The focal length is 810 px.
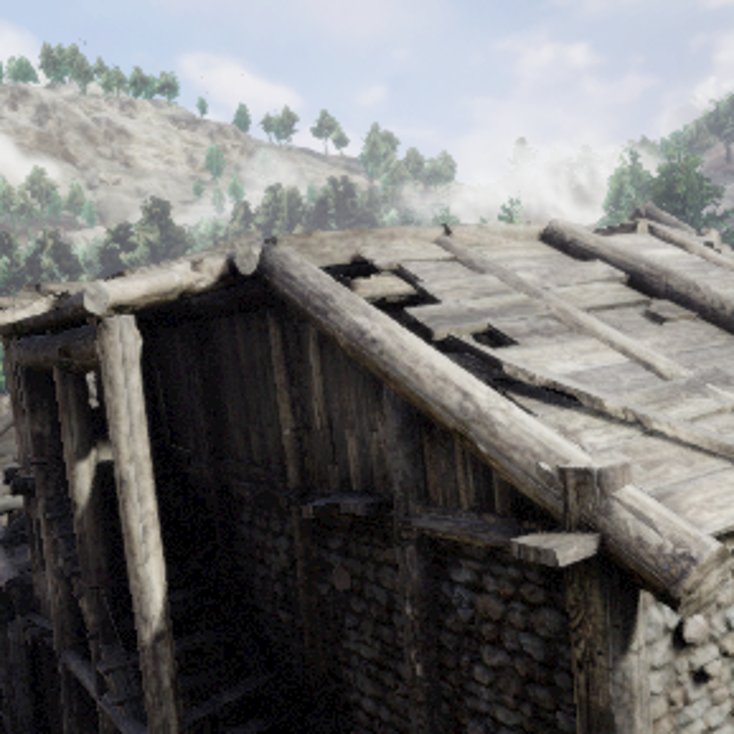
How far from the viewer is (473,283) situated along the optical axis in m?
10.3

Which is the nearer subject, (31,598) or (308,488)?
(308,488)

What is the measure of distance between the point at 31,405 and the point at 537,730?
31.0 ft

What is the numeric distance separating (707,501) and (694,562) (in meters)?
1.08

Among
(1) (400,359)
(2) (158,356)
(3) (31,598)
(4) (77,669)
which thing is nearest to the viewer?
(1) (400,359)

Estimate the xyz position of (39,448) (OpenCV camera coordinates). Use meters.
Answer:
(-5.30, 1.35, 12.89)

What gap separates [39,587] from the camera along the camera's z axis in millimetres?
14441

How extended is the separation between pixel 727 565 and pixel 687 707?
1.73m

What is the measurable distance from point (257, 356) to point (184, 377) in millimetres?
2728

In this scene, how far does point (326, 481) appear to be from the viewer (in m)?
9.75

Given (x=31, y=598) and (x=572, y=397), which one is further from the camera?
(x=31, y=598)

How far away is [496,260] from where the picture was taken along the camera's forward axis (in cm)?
1137

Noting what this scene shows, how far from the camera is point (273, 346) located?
1027 centimetres

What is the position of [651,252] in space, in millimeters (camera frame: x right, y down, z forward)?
(4373, -1686, 13024)

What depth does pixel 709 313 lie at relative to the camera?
1047 cm

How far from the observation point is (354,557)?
937 centimetres

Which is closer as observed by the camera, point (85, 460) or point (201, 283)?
point (201, 283)

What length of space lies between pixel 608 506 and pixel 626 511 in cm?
14

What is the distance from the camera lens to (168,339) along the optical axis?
13510mm

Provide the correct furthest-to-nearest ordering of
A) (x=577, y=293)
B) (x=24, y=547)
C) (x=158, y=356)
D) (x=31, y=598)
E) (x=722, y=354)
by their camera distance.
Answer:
(x=24, y=547) → (x=31, y=598) → (x=158, y=356) → (x=577, y=293) → (x=722, y=354)

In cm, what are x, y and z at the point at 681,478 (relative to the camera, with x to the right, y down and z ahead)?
(260, 95, 675)

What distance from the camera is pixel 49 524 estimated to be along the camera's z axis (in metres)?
12.9

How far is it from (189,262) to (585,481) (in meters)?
5.65
